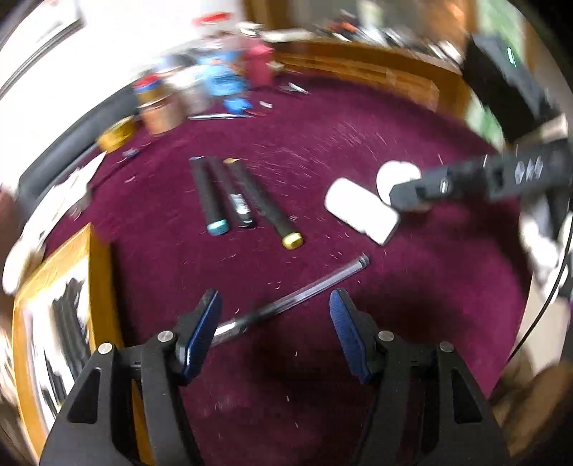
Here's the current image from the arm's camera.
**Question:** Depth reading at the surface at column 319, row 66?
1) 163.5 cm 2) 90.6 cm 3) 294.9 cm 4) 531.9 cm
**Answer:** 2) 90.6 cm

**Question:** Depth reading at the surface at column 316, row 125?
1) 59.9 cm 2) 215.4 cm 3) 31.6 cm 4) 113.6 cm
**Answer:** 3) 31.6 cm

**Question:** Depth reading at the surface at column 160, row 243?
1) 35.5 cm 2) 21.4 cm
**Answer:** 2) 21.4 cm

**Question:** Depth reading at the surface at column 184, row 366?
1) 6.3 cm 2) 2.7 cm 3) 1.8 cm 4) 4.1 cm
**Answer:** 1) 6.3 cm

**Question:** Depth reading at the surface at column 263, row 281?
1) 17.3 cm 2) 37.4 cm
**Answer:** 1) 17.3 cm

